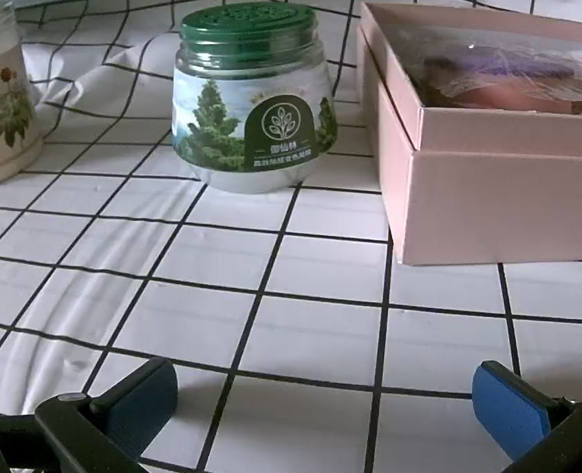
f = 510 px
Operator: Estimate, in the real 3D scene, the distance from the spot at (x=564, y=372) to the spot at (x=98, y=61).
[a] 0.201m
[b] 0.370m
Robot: b
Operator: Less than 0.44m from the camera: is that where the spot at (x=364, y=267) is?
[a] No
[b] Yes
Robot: b
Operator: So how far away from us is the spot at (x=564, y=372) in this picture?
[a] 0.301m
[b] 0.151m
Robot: b
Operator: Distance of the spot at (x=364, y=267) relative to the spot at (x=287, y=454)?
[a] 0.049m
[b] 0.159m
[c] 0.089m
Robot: c
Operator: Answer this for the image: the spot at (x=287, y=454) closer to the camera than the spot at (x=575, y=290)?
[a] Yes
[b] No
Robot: a
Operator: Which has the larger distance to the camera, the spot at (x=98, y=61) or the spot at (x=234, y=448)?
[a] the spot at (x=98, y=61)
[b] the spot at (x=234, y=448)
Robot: a
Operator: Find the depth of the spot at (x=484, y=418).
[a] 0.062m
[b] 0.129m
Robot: b
